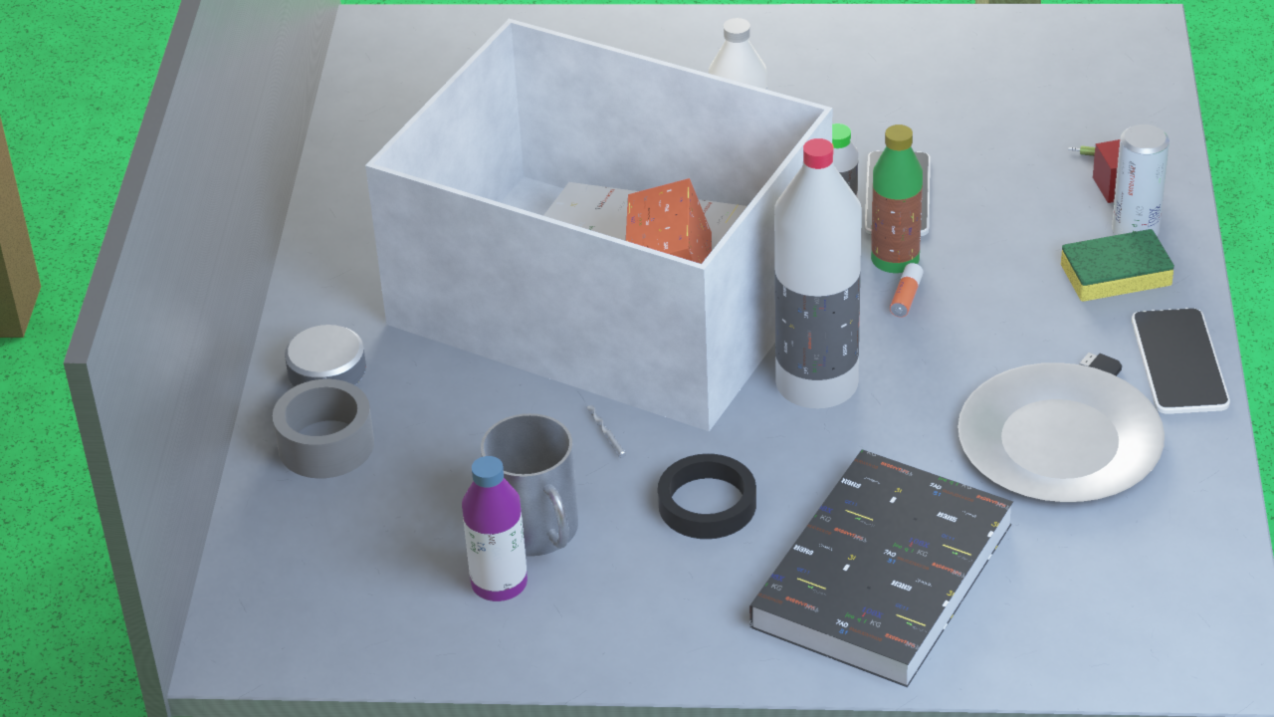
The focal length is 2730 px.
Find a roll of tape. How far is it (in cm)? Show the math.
Position in the image: (713, 521)
Opposite edges: (658, 496), (755, 496)
Size in pixels = 755 - 658 = 97 px
Real size ~ 9.8 cm
Depth = focal length * real size / size in pixels = 2730 * 9.8 / 97 = 275.8 cm
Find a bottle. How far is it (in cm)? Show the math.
Position in the image: (494, 533)
Opposite edges: (465, 531), (521, 525)
Size in pixels = sqrt((521 - 465)**2 + (531 - 525)**2) = 56 px
Real size ~ 5.5 cm
Depth = focal length * real size / size in pixels = 2730 * 5.5 / 56 = 268.1 cm
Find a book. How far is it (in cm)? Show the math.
Position in the image: (882, 567)
Opposite edges: (811, 519), (955, 611)
Size in pixels = sqrt((955 - 811)**2 + (611 - 519)**2) = 171 px
Real size ~ 17.5 cm
Depth = focal length * real size / size in pixels = 2730 * 17.5 / 171 = 279.4 cm
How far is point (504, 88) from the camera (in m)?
3.09
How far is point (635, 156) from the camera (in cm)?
308.8
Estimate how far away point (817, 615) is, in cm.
261.1
